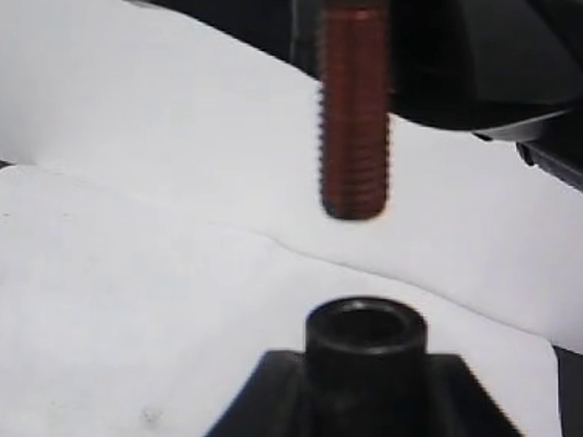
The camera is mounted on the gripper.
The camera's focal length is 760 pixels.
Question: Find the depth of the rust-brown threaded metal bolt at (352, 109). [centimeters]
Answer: approx. 8.8 centimeters

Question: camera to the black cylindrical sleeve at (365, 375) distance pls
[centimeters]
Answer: approx. 10.0 centimeters

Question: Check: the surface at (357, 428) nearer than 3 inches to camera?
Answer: no

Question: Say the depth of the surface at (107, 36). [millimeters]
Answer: approx. 765 millimeters

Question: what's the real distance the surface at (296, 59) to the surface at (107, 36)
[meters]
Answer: approx. 0.663 meters

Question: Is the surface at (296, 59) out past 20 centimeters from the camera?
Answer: no

